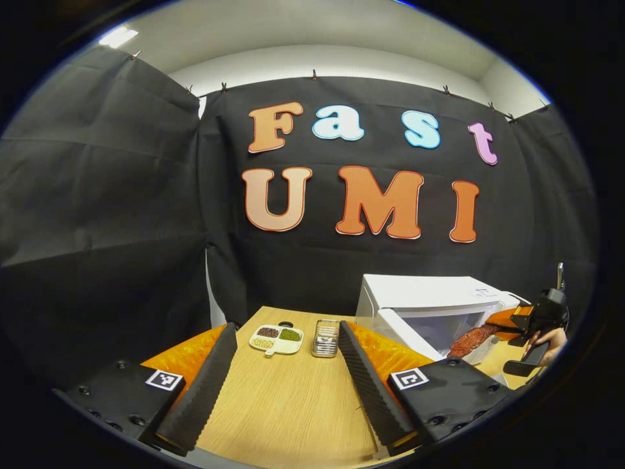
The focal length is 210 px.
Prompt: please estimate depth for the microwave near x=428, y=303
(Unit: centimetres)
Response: 37.8 cm.

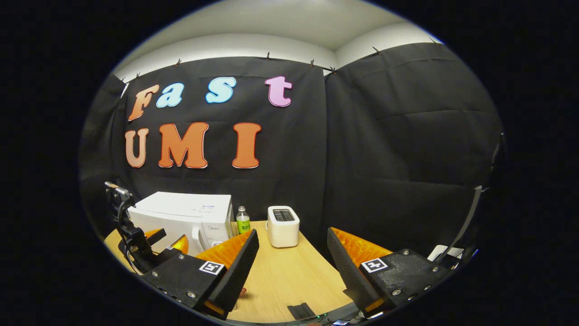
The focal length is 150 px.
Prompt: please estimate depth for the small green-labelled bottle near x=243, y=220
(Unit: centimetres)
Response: 59.1 cm.

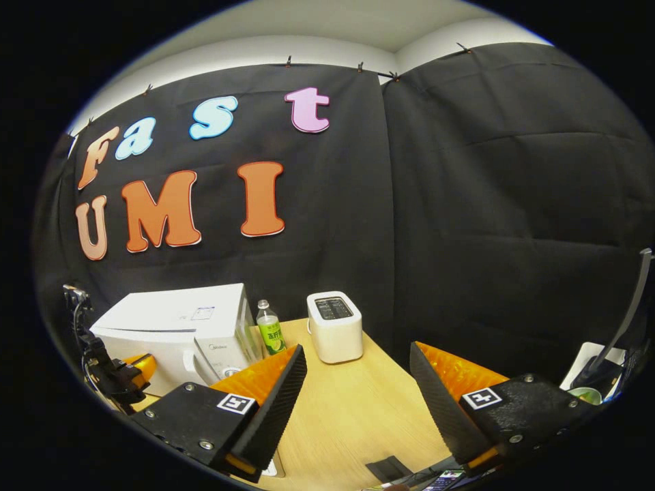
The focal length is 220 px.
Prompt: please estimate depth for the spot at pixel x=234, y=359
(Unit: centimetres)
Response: 34.4 cm.

